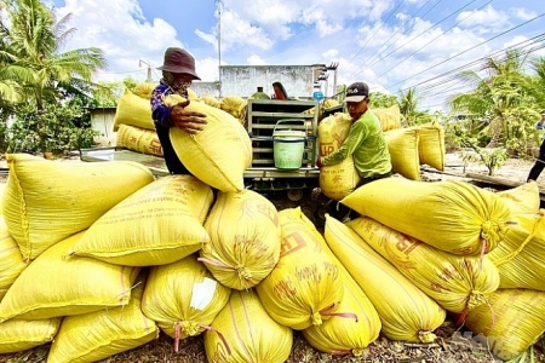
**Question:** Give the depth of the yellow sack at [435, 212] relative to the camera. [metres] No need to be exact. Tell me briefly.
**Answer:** The yellow sack at [435, 212] is at a depth of 1.9 meters.

